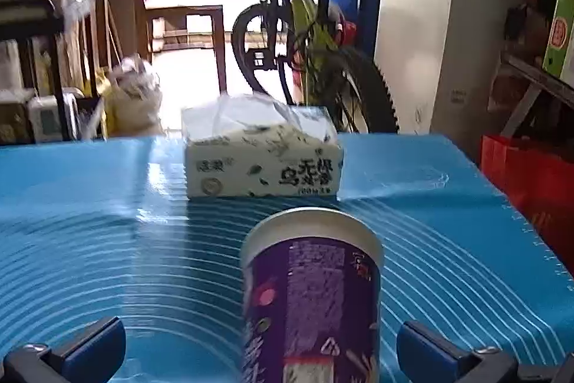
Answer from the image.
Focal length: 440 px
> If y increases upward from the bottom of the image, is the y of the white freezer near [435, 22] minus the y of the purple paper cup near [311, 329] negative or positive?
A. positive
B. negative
A.
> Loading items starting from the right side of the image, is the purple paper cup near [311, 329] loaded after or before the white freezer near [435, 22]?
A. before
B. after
B.
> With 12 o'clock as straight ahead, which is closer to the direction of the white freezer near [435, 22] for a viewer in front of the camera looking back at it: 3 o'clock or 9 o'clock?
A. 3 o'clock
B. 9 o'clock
B.
